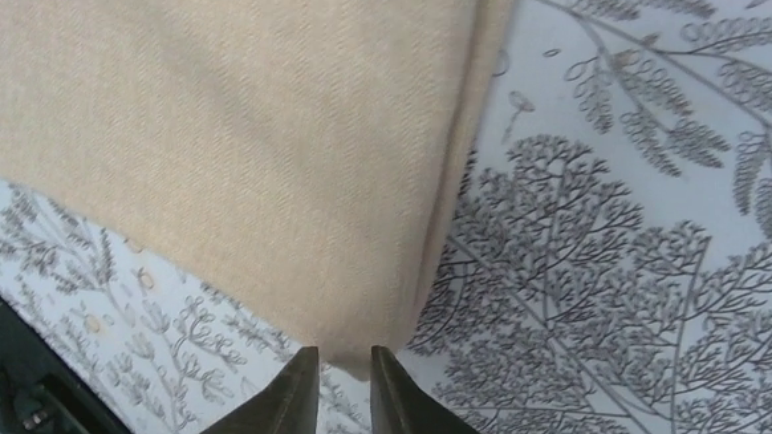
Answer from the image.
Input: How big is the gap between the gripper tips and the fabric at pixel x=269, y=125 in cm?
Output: 7.1
